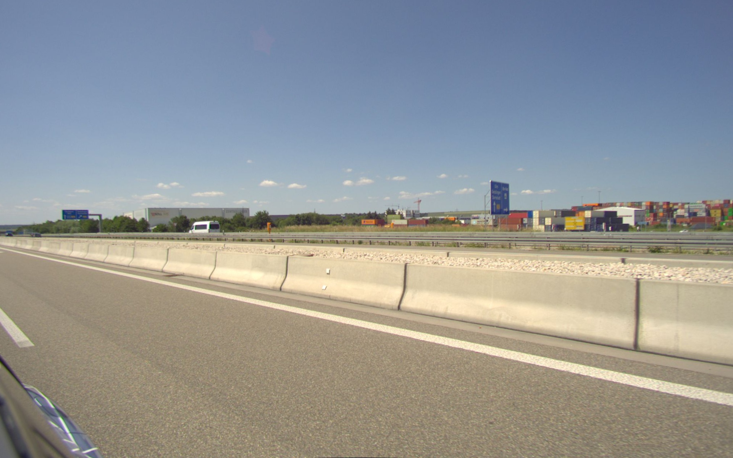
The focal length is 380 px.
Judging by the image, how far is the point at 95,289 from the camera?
9915mm

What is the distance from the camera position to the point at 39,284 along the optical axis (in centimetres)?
1099

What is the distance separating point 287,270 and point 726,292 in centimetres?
775

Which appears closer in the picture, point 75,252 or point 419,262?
point 419,262

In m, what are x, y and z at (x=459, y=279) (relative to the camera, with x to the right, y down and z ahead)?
(1.62, 0.83, 6.29)

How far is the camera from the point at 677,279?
193 inches

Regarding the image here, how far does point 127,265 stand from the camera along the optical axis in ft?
52.9

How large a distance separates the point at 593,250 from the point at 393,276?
19.4 metres

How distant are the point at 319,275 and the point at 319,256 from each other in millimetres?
1579

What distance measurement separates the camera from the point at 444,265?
24.3 ft

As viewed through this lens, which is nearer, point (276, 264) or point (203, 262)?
point (276, 264)

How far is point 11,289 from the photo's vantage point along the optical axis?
10.2 m

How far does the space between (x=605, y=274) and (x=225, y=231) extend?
191ft

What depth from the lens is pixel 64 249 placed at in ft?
80.9

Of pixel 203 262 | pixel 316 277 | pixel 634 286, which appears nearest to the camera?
pixel 634 286

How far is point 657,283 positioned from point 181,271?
41.2 feet

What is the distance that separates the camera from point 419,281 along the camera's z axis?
6.78 meters

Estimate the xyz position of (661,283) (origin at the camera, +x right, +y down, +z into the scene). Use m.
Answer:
(3.61, 0.65, 4.56)

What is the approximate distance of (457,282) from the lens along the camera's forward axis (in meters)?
6.33

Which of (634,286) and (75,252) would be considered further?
(75,252)

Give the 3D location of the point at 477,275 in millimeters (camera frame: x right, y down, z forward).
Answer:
(1869, 739, 6092)

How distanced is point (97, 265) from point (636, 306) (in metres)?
19.6

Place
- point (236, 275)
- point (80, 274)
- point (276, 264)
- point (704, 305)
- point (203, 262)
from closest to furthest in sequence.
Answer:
1. point (704, 305)
2. point (276, 264)
3. point (236, 275)
4. point (203, 262)
5. point (80, 274)
